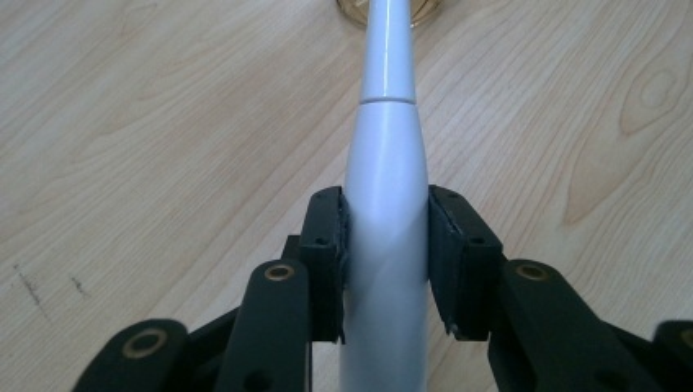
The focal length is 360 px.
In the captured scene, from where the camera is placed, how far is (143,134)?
0.683ft

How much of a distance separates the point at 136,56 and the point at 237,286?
167 mm

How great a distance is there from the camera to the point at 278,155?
19.3 cm

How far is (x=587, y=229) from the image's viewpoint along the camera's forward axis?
0.538 ft

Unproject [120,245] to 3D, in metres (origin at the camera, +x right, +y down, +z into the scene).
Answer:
(-0.121, 0.027, 0.188)

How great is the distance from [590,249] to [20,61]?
0.360 meters

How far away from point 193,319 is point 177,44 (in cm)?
17.0

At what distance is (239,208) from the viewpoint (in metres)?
0.187

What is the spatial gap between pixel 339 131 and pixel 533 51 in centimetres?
11.7

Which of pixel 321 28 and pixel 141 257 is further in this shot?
pixel 321 28

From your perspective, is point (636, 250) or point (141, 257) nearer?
point (636, 250)

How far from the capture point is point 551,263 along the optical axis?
161mm

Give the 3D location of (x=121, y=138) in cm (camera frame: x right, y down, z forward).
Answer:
(-13.3, -3.4, 20.9)

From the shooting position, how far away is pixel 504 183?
17.5 centimetres

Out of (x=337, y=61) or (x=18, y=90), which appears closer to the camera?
(x=337, y=61)

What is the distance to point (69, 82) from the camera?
0.746 feet

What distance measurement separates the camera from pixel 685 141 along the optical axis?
0.560 ft
